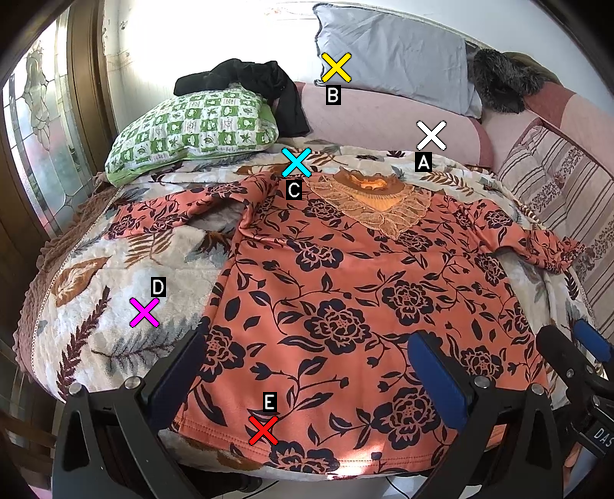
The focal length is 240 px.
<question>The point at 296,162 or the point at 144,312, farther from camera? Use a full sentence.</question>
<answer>Between the point at 296,162 and the point at 144,312, the object deeper in the scene is the point at 296,162.</answer>
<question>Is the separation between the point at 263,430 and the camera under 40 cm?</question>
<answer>Yes.</answer>
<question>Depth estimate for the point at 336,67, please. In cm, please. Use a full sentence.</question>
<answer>From the viewpoint of this photo, the point at 336,67 is 57.6 cm away.</answer>
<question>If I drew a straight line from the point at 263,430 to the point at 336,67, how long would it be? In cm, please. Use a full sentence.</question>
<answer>The vector from the point at 263,430 to the point at 336,67 has a length of 91.7 cm.</answer>
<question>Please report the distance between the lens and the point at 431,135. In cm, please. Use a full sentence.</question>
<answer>The distance from the camera to the point at 431,135 comes out to 59.8 cm.</answer>
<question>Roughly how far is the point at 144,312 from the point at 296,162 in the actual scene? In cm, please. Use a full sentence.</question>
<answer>The 3D distance between the point at 144,312 and the point at 296,162 comes to 50.1 cm.</answer>
